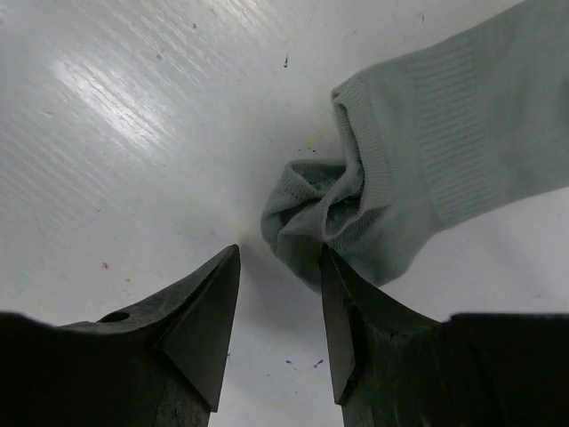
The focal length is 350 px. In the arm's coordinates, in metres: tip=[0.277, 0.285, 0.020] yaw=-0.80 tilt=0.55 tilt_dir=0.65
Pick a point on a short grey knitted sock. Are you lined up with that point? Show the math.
Short grey knitted sock: pixel (455, 126)
Going straight down, the gripper lands at: (279, 255)
Gap right in the picture ~ 0.071 m
Gap up in the picture ~ 0.053 m
Picture right, in the arm's axes = (cos(yaw), sin(yaw)) = (cos(-0.80), sin(-0.80)) = (0.697, -0.717)
Picture up, in the arm's axes = (-sin(yaw), cos(yaw)) = (0.717, 0.697)
Move = gap right * picture right + gap up * picture up = 0.071 * (0.697, -0.717) + 0.053 * (0.717, 0.697) = (0.087, -0.014) m
Goal = tip + move = (0.277, 0.285) + (0.087, -0.014) = (0.364, 0.271) m
Distance to move = sqrt(0.087**2 + (-0.014)**2) = 0.088 m
Lined up (within 0.02 m)? 0.088 >= 0.02, so no
